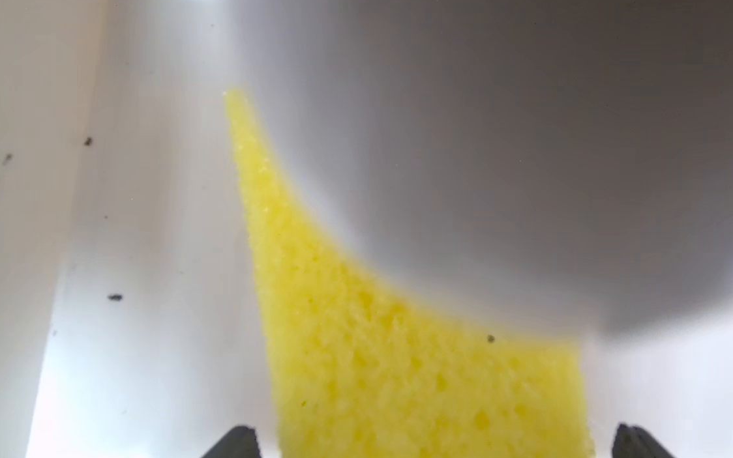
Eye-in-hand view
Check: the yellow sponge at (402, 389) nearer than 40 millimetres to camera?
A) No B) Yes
A) No
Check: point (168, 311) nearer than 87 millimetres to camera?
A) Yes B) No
B) No
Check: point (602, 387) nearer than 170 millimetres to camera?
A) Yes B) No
A) Yes
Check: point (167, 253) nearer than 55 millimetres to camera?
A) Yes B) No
B) No
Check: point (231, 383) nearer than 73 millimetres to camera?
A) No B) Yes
A) No
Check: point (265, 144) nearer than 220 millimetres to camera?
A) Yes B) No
A) Yes
